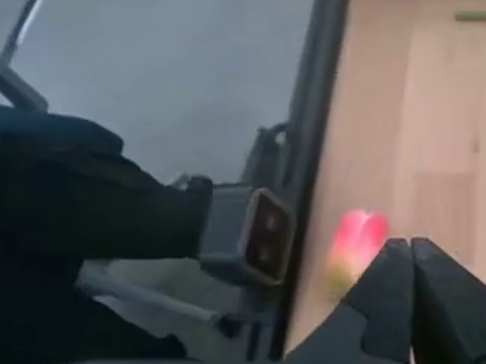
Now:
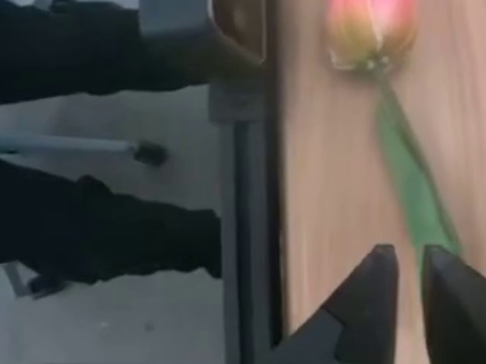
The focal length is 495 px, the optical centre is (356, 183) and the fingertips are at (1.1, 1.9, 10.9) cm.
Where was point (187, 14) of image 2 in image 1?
[227, 251]
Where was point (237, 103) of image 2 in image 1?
[257, 310]
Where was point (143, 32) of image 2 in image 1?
[201, 256]
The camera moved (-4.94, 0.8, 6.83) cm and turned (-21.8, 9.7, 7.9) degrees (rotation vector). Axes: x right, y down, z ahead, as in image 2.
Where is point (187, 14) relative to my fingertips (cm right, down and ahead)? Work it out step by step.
Same point in image 1: (227, 251)
Lens distortion: small
Corrected for the turn = (227, 251) rotated by (21.8, -9.7, -7.9) degrees = (127, 83)
Disparity in y = 83 − 14 = 69 px
Pixels from centre = 83 − 183 = -100 px
Depth = (focal length × move down − pixels from centre × move ahead) / disparity = (495 × 0.8 − (-100) × 6.83) / 69 = (396 − (-683)) / 69 = 1079 / 69 = 15.6 cm
Right of the camera = (x − centre x) × depth / focal length = (187 − 356) × 15.6 / 495 = -5.3 cm
Down from the camera = (y − centre y) × depth / focal length = (14 − 183) × 15.6 / 495 = -5.3 cm
Offset = (right, down, depth) − fingertips = (-5.3, -5.3, 15.6) − (1.1, 1.9, 10.9) = (-6.4, -7.2, 4.7) cm
Would closing now pinch that exact spot? no
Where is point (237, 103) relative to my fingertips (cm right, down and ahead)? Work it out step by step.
Same point in image 1: (257, 310)
Lens distortion: small
Corrected for the turn = (257, 310) rotated by (21.8, -9.7, -7.9) degrees = (176, 139)
Disparity in x = 176 − 237 = -61 px
Pixels from centre = 176 − 356 = -180 px
Depth = (focal length × move right − pixels from centre × move ahead) / disparity = (495 × (-4.94) − (-180) × 6.83) / (-61) = (-2445.3 − (-1229.4)) / (-61) = -1215.9 / (-61) = 19.9 cm
Right of the camera = (x − centre x) × depth / focal length = (237 − 356) × 19.9 / 495 = -4.8 cm
Down from the camera = (y − centre y) × depth / focal length = (103 − 183) × 19.9 / 495 = -3.2 cm
Offset = (right, down, depth) − fingertips = (-4.8, -3.2, 19.9) − (1.1, 1.9, 10.9) = (-5.9, -5.1, 9.0) cm
Would closing now pinch that exact spot? no
